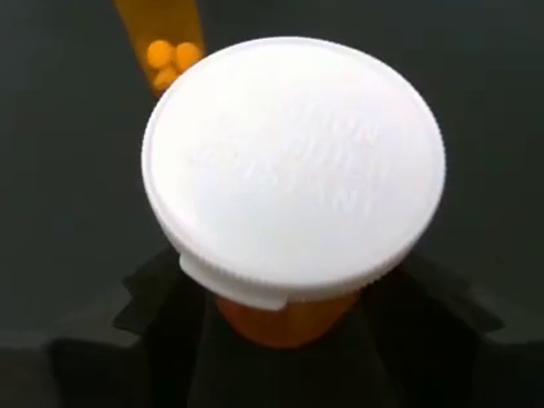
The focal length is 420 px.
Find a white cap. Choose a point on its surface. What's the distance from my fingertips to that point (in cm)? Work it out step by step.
Where the fingertips would meet: at (280, 255), depth ≈ 11.0 cm
White cap: at (293, 151), depth ≈ 6.2 cm
Forward = object depth − fingertip depth = 6.2 − 11.0 = -4.8 cm
Right of the fingertips ≈ -0.2 cm
Down from the fingertips ≈ -2.4 cm
Distance = √(forward² + right² + down²) = √((-4.8)² + (-0.2)² + (-2.4)²) = 5.4 cm
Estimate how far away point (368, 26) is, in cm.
16.7
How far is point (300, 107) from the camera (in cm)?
6.6
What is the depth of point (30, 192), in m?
0.145
